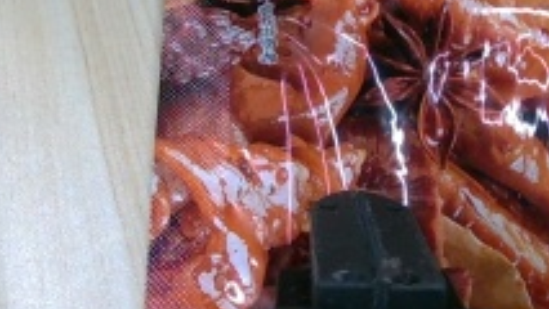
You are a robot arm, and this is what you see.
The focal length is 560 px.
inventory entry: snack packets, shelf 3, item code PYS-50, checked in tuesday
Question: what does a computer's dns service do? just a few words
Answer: turns domain names into ip addresses

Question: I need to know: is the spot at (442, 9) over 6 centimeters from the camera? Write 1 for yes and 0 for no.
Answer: 1

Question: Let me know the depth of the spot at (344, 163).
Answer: It's roughly 12.3 centimeters from the lens.

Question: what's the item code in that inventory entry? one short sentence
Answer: the item code is PYS-50.

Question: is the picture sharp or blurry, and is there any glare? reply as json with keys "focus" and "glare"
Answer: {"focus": "somewhat blurry", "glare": true}

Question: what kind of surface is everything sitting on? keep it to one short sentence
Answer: it looks like a pale, light wood-grain surface.

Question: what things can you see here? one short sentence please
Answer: there's a shiny packet with a food picture printed on it, a black gripper part at the bottom edge, and a pale surface on the left.

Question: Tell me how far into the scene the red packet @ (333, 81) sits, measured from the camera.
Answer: 12.8 centimeters or so.

